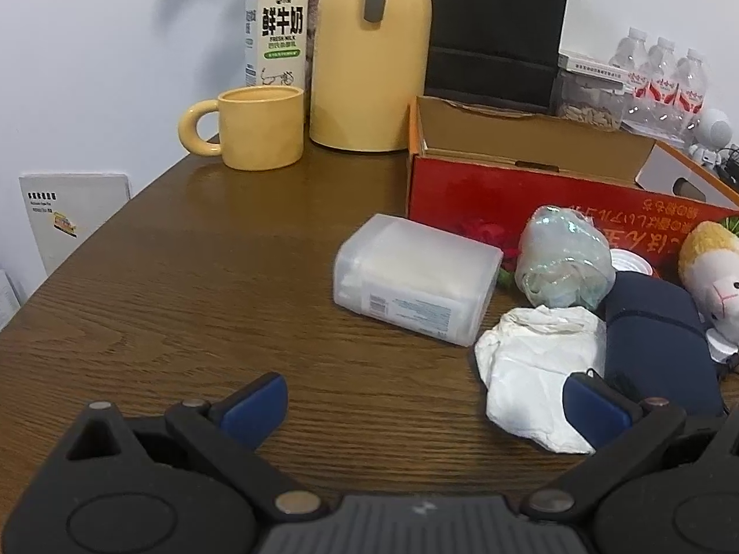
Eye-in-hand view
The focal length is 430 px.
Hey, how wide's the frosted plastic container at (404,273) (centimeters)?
Probably around 8.5 cm.
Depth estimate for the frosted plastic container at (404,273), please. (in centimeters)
Estimated at 22.6 cm.
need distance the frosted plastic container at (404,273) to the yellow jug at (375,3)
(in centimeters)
It's about 31.4 cm.
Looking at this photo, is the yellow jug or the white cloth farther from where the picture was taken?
The yellow jug is further.
